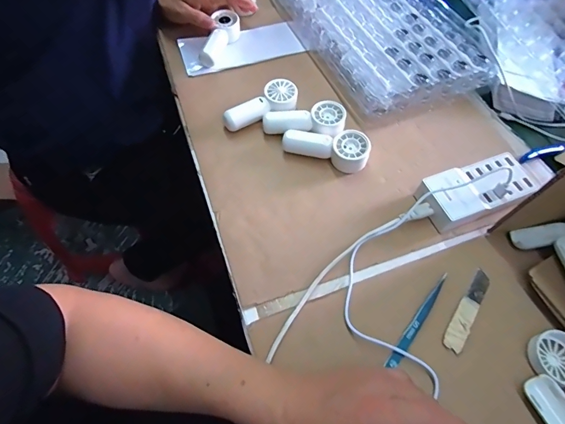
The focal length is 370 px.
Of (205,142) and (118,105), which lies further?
(118,105)

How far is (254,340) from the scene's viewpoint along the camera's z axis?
373 mm

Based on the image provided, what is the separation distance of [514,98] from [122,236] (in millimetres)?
1084

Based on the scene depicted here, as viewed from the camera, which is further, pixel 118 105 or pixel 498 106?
pixel 118 105

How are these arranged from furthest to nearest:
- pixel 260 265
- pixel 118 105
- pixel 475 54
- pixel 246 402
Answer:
pixel 118 105 > pixel 475 54 > pixel 260 265 > pixel 246 402

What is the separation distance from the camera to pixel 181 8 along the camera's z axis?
0.548m

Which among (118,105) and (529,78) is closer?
(529,78)

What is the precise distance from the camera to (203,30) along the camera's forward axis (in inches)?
23.28

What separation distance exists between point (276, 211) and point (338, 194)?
3.23 inches

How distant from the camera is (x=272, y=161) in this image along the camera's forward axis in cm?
48.4

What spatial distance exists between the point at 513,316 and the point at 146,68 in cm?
60.9

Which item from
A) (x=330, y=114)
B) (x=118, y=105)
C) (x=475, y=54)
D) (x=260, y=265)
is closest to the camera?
(x=260, y=265)

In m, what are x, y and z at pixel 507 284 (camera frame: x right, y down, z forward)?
(0.244, 0.078, 0.411)

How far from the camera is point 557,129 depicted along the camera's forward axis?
0.546 meters

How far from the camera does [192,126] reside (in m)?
0.507

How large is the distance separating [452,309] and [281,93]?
0.339 meters

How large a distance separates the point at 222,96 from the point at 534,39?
0.494 meters

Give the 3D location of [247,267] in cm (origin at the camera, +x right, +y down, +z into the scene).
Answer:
(-3.9, 6.1, 41.3)

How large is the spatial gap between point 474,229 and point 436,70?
234mm

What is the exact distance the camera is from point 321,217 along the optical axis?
0.446m

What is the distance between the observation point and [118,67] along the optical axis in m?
0.558

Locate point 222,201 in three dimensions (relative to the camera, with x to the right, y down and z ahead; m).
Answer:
(-0.074, -0.013, 0.451)

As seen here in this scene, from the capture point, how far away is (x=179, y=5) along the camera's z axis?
0.550 metres
